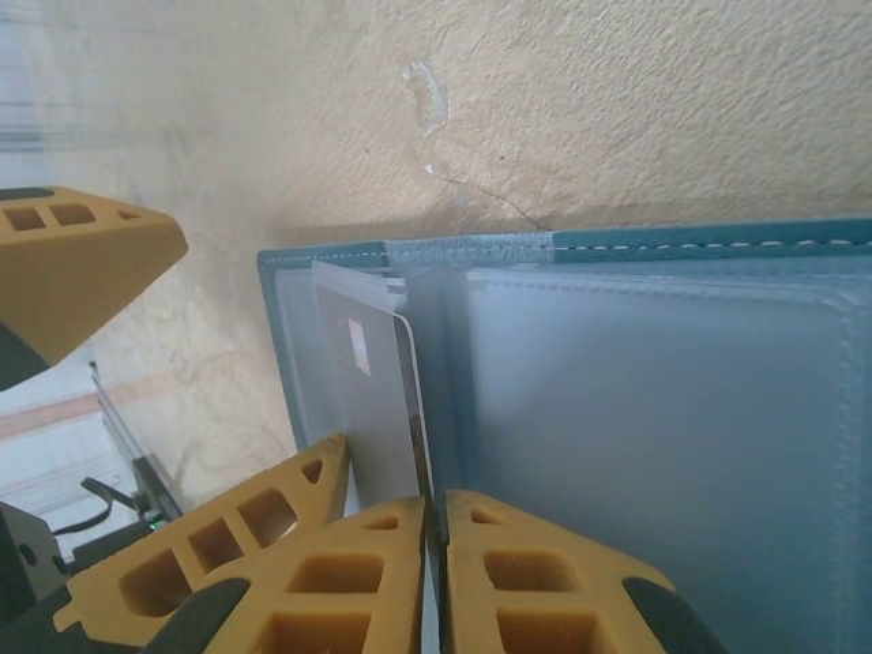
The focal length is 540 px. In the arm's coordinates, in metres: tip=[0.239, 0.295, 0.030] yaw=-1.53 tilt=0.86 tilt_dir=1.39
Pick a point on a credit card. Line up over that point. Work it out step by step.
Credit card: pixel (386, 409)
Spot straight below the gripper: (496, 484)
Offset right in the image ≈ -0.025 m
Offset up in the image ≈ 0.009 m
Image right, in the arm's axes = (cos(yaw), sin(yaw)) = (cos(-1.53), sin(-1.53)) = (0.041, -0.999)
Image up, in the arm's axes = (-sin(yaw), cos(yaw)) = (0.999, 0.041)
Move = offset right × image right + offset up × image up = -0.025 × (0.041, -0.999) + 0.009 × (0.999, 0.041) = (0.008, 0.025) m
New position = tip + move = (0.239, 0.295) + (0.008, 0.025) = (0.247, 0.320) m
Distance to move = √(0.008² + 0.025²) = 0.026 m
Lined up before the move (within 0.02 m)? 0.026 ≥ 0.02, so no
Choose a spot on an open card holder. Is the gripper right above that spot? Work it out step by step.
Open card holder: pixel (656, 409)
Spot straight below the gripper: (496, 484)
Offset right in the image ≈ 0.029 m
Offset up in the image ≈ 0.026 m
Image right, in the arm's axes = (cos(yaw), sin(yaw)) = (cos(-1.53), sin(-1.53)) = (0.041, -0.999)
Image up, in the arm's axes = (-sin(yaw), cos(yaw)) = (0.999, 0.041)
Move = offset right × image right + offset up × image up = 0.029 × (0.041, -0.999) + 0.026 × (0.999, 0.041) = (0.027, -0.028) m
New position = tip + move = (0.239, 0.295) + (0.027, -0.028) = (0.266, 0.267) m
Distance to move = √(0.027² + (-0.028)²) = 0.039 m
Lined up (within 0.02 m)? 0.039 ≥ 0.02, so no
